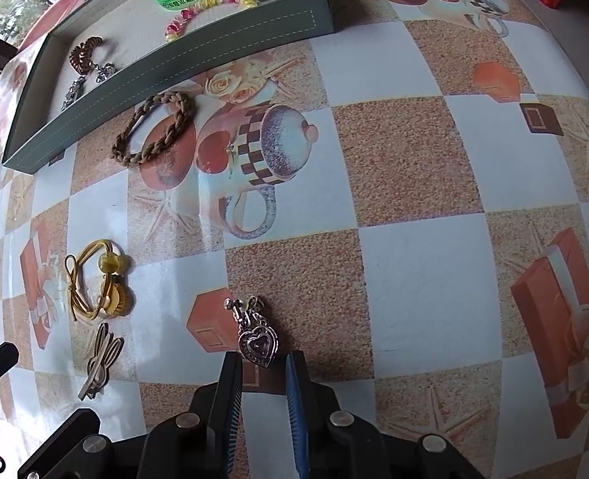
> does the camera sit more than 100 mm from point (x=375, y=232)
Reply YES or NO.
YES.
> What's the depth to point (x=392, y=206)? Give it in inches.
5 in.
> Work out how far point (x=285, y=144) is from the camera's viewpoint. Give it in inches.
6 in.
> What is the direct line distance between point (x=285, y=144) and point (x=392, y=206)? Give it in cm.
6 cm.
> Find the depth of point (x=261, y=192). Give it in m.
0.15 m.
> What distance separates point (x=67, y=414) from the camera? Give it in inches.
6 in.
